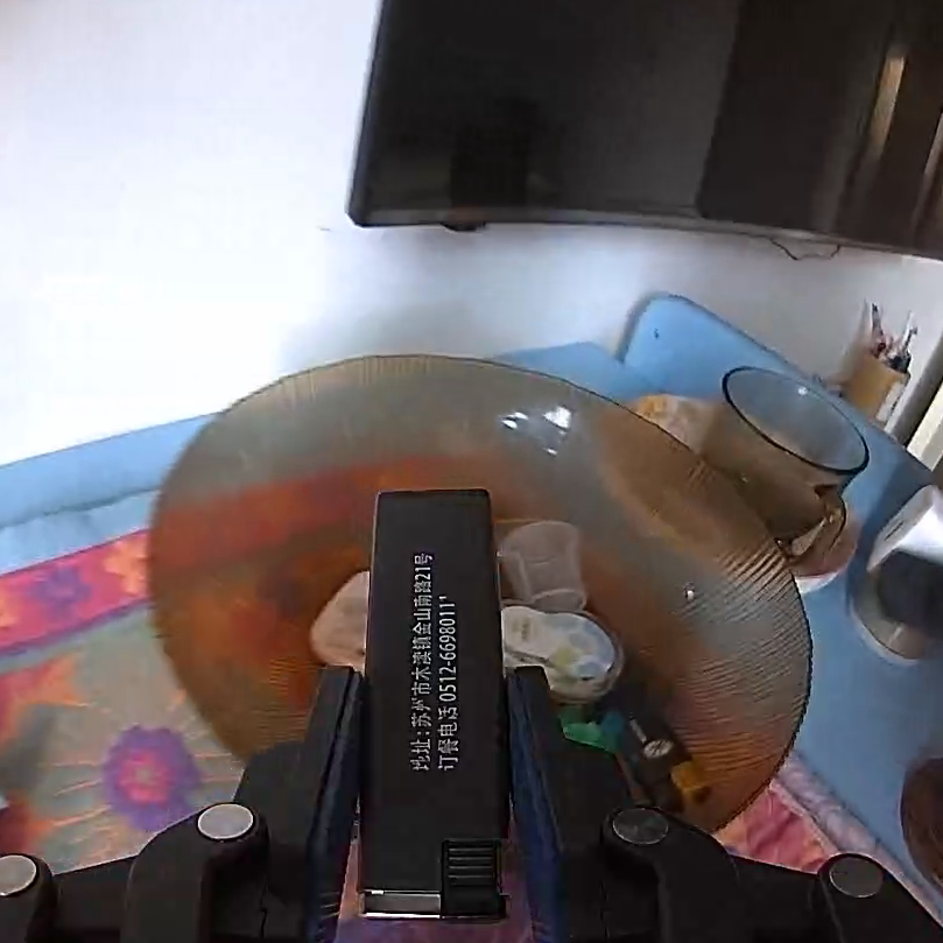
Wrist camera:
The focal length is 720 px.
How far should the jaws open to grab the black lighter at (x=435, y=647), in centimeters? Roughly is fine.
I'd estimate 2 cm.

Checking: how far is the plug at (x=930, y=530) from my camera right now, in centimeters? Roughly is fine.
About 15 cm from the camera.

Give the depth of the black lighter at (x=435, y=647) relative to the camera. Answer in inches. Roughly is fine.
Its depth is about 5 in.

